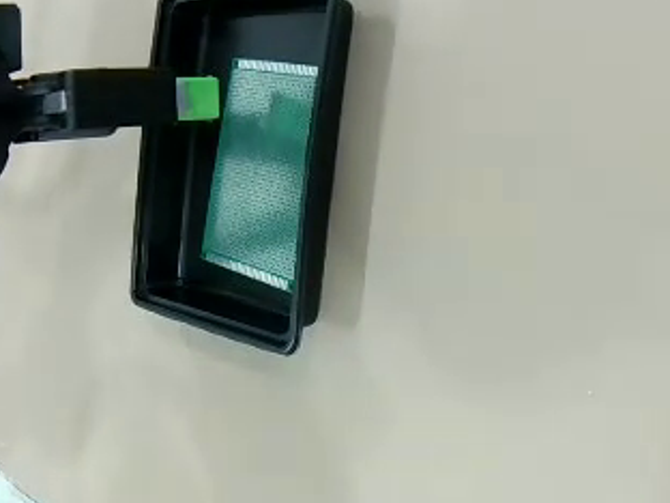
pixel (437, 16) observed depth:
350 millimetres.
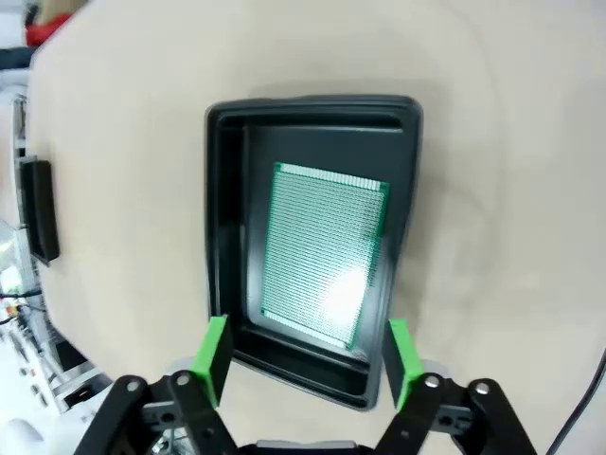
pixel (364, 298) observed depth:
218 millimetres.
